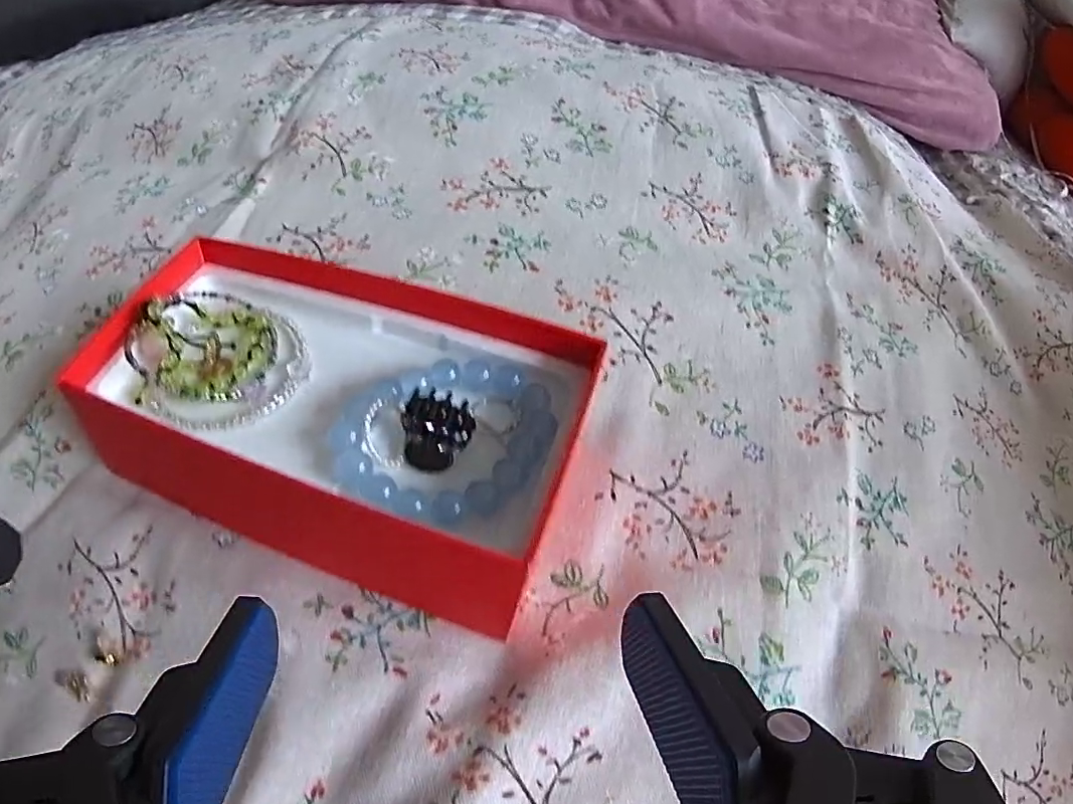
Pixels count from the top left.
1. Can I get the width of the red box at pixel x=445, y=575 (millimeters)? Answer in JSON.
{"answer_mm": 106}
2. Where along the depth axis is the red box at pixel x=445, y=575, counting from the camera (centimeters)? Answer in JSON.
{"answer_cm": 17.4}
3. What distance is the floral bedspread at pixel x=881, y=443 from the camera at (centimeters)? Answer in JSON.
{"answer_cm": 23.9}
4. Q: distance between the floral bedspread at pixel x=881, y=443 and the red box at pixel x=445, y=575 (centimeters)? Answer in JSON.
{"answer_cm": 21.5}
